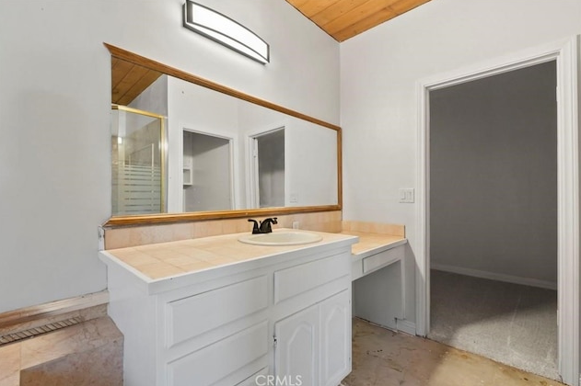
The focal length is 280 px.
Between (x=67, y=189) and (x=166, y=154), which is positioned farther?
(x=166, y=154)

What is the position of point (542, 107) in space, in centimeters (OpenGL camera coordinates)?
(279, 94, -308)

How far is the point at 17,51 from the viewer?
1004mm

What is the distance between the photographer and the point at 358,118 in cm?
242

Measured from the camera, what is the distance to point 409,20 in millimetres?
2137

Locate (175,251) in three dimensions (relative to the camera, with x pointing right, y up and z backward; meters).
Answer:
(-0.49, -0.25, -1.18)

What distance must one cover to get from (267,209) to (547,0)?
2078 mm

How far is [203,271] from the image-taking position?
869 millimetres

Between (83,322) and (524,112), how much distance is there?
14.2 ft

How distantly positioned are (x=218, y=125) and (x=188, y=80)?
0.93 feet

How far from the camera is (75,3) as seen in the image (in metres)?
1.13

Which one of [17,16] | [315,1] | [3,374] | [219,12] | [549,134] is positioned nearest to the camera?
[3,374]

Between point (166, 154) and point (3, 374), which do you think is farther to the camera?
point (166, 154)

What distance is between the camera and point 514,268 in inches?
128

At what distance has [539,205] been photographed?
3.10 meters

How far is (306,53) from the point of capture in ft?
7.30

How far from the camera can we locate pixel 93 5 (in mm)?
1169

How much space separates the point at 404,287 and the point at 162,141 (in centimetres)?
197

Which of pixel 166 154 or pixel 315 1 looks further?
pixel 315 1

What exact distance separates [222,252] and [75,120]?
80 cm

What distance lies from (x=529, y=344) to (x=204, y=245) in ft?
7.56

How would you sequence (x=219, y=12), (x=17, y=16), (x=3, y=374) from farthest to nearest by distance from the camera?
1. (x=219, y=12)
2. (x=17, y=16)
3. (x=3, y=374)

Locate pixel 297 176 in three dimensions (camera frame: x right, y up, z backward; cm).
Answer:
(6, 13, -215)
